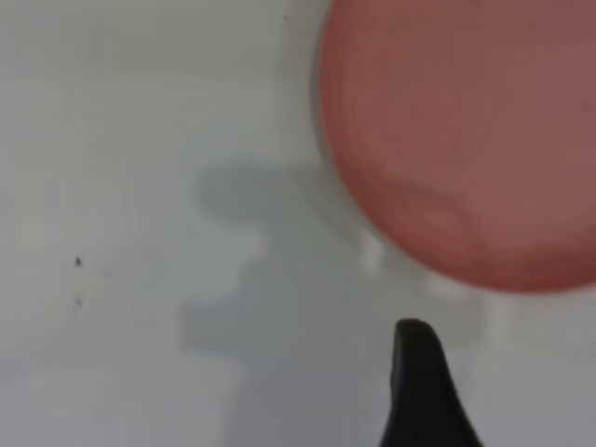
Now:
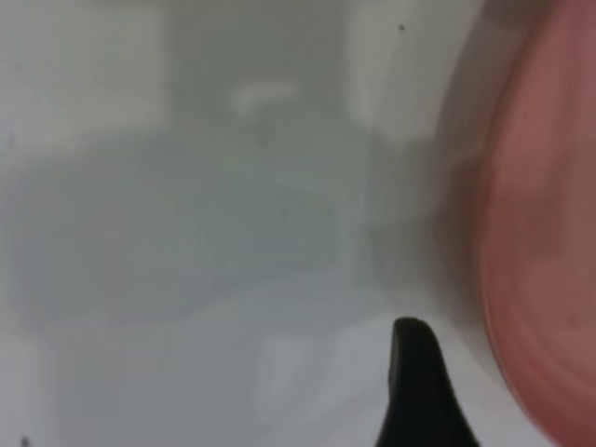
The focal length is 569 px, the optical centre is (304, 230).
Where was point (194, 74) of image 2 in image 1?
[183, 42]
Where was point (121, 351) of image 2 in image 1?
[140, 204]
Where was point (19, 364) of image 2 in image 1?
[82, 210]
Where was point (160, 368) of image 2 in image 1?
[162, 217]
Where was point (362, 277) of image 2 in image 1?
[283, 159]
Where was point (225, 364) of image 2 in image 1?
[201, 216]
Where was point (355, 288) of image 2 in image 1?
[279, 166]
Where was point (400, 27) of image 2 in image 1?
[292, 15]
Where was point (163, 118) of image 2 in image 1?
[167, 66]
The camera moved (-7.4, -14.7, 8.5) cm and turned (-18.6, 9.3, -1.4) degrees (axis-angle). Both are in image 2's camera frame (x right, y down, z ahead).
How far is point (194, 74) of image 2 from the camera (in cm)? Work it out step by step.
Match in image 1: (183, 42)
Lens distortion: small
With the camera's turn undone = (183, 42) rotated by (18.6, -9.3, 1.4) degrees = (55, -222)
Parallax in y = -222 - 74 = -296 px
Pixels from centre = -222 - 230 = -452 px
Depth = (focal length * move down - pixels from centre * move ahead) / parallax = (569 * (-14.7) - (-452) * 8.5) / (-296) = (-8364.3 - (-3842)) / (-296) = -4522.3 / (-296) = 15.3 cm
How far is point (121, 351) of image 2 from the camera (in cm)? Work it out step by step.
Match in image 1: (140, 204)
Lens distortion: small
With the camera's turn undone = (140, 204) rotated by (18.6, -9.3, 1.4) degrees = (19, -6)
Parallax in y = -6 - 351 = -357 px
Pixels from centre = -6 - 230 = -236 px
Depth = (focal length * move down - pixels from centre * move ahead) / parallax = (569 * (-14.7) - (-236) * 8.5) / (-357) = (-8364.3 - (-2006)) / (-357) = -6358.3 / (-357) = 17.8 cm
